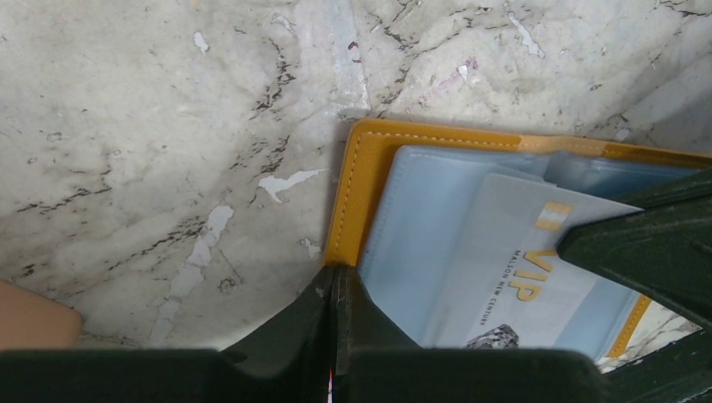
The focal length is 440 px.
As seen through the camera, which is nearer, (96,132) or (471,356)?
(471,356)

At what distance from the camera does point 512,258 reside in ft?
0.509

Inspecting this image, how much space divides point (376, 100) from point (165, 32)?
0.058 m

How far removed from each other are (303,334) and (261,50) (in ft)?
0.241

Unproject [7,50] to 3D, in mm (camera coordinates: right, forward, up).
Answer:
(-78, 98, 34)

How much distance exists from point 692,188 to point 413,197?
0.083 meters

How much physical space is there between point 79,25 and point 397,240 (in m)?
0.105

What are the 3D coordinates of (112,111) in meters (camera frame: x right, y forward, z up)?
(-0.061, 0.110, 0.023)

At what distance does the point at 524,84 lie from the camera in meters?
0.144

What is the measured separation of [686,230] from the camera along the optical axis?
0.413 feet

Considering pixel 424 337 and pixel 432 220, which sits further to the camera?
pixel 424 337

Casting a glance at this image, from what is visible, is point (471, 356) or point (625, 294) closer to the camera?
point (471, 356)

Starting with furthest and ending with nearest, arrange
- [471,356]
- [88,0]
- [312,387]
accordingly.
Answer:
[88,0]
[312,387]
[471,356]

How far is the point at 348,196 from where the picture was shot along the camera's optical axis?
13.8 centimetres

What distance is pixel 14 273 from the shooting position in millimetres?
119

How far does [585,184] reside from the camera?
15.7 centimetres

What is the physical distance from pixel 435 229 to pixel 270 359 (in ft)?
0.299

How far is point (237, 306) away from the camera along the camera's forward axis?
0.481 ft

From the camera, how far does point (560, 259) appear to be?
0.154 meters

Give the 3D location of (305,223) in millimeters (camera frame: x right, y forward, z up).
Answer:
(-16, 141, -7)

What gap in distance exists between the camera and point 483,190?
14.6cm

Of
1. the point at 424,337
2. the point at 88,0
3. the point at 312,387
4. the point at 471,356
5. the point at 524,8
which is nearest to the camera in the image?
the point at 471,356

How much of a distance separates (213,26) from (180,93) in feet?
0.062
